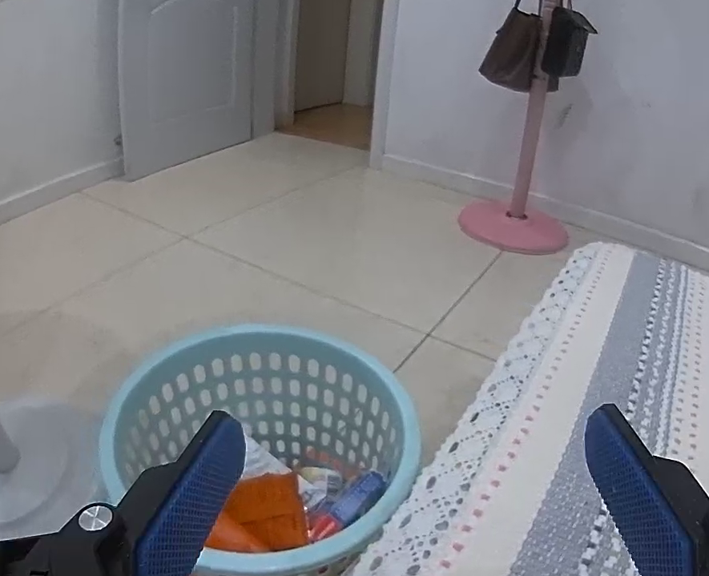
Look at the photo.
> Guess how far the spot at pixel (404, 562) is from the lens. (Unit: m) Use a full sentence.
The spot at pixel (404, 562) appears at a camera distance of 0.220 metres.
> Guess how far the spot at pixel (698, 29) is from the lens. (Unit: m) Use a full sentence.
The spot at pixel (698, 29) appears at a camera distance of 1.132 metres.
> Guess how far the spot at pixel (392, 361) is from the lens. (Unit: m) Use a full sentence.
The spot at pixel (392, 361) appears at a camera distance of 0.987 metres.
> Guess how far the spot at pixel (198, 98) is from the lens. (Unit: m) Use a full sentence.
The spot at pixel (198, 98) appears at a camera distance of 2.022 metres.
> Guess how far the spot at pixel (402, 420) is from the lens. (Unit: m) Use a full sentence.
The spot at pixel (402, 420) appears at a camera distance of 0.398 metres.
